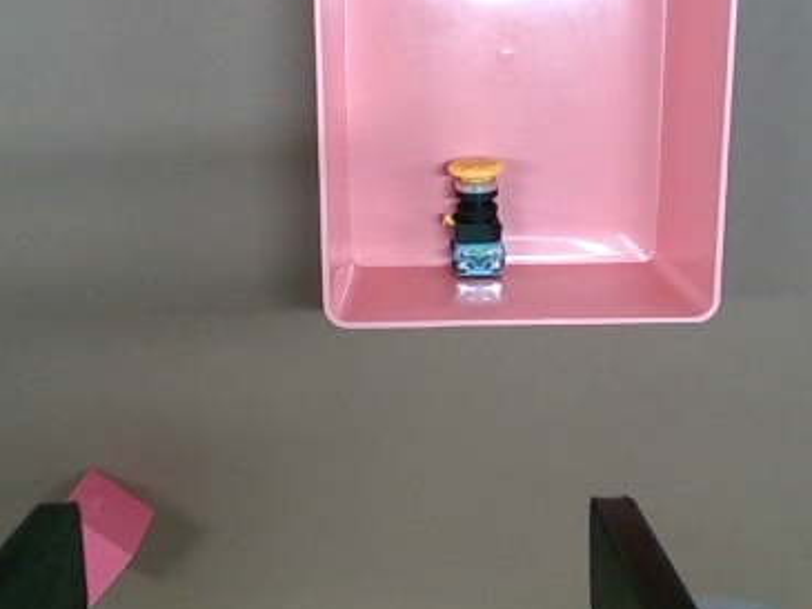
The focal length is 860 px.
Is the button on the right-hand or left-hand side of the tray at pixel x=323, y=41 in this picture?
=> right
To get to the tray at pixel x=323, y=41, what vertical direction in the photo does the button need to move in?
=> up
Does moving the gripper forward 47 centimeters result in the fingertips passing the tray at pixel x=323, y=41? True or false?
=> True
